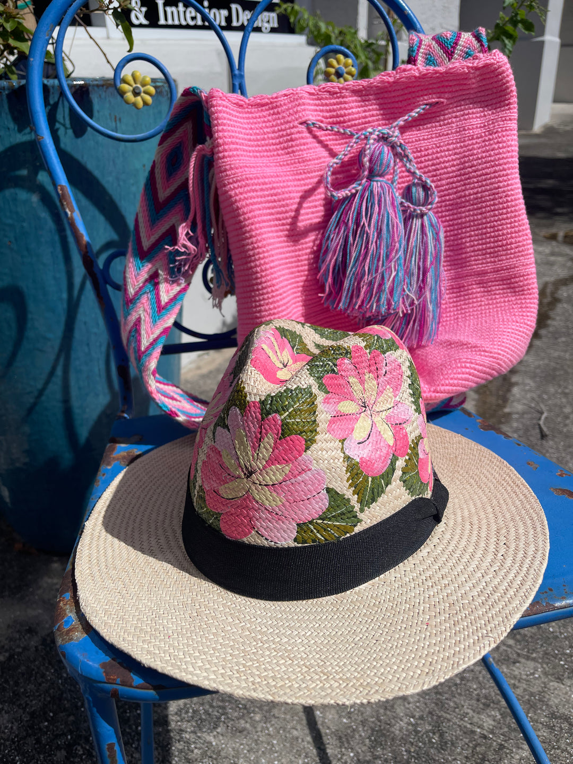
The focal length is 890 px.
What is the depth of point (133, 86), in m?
0.831
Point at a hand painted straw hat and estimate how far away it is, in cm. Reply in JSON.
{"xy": [312, 531], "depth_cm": 61.8}
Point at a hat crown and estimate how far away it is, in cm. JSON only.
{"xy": [311, 435], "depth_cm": 61.2}
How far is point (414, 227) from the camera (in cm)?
78.3
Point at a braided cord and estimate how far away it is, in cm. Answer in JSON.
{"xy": [370, 142], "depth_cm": 77.3}
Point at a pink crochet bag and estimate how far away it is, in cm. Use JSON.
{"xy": [300, 211], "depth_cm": 78.3}
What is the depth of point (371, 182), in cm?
76.9
